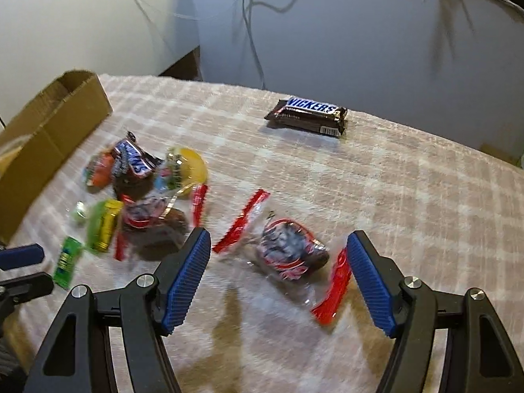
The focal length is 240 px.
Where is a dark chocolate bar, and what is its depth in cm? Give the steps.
Position in the image: (313, 116)
Endpoints: (303, 129), (310, 99)
Apparent span = √((310 - 303)² + (129 - 99)²) = 31 px
True span ≈ 3.1 cm
Distance = focal length · true span / apparent span = 240 · 3.1 / 31 = 24.0 cm
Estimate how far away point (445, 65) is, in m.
0.467
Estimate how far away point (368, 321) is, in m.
0.125
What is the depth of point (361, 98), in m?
0.655
